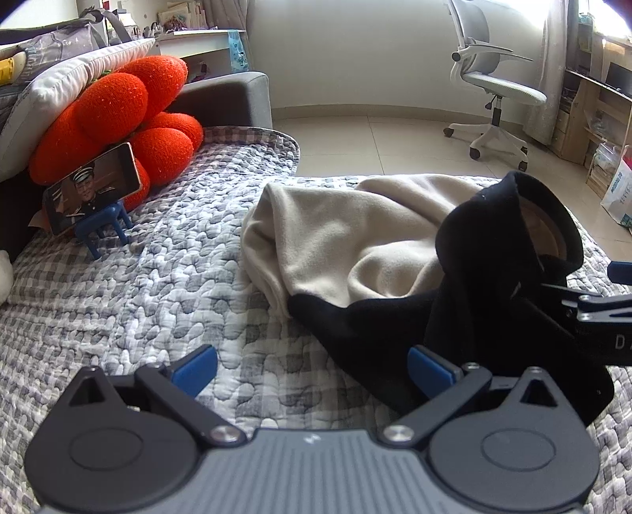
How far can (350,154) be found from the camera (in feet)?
4.628

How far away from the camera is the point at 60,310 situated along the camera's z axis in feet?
0.916

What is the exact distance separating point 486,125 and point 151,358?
76.60 inches

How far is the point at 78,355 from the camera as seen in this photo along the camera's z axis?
0.233m

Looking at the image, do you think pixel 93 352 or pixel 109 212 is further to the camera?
pixel 109 212

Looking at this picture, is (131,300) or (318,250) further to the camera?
(131,300)

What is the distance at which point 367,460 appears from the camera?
0.167ft

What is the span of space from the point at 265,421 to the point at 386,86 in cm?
216.9

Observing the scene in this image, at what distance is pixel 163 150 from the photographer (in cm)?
41.2

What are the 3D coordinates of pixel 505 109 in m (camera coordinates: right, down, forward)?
(1.468, -1.279, 1.603)

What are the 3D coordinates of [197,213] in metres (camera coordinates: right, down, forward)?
(-0.144, -0.082, 0.346)

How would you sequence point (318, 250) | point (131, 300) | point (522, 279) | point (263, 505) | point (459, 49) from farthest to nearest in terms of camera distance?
1. point (459, 49)
2. point (131, 300)
3. point (318, 250)
4. point (522, 279)
5. point (263, 505)

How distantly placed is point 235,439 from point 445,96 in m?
2.325

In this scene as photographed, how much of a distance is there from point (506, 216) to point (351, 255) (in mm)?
125

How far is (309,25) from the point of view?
4.651 ft

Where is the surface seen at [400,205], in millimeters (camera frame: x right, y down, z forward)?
(76, -62, 239)

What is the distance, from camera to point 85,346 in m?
0.241

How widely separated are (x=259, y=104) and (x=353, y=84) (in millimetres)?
1512

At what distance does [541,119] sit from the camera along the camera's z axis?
55.58 inches

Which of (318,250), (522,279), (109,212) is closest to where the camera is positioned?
(522,279)

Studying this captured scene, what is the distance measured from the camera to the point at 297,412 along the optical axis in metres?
0.181

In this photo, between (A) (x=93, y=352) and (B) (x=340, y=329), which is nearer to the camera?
(B) (x=340, y=329)

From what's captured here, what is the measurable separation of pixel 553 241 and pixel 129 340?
361 millimetres
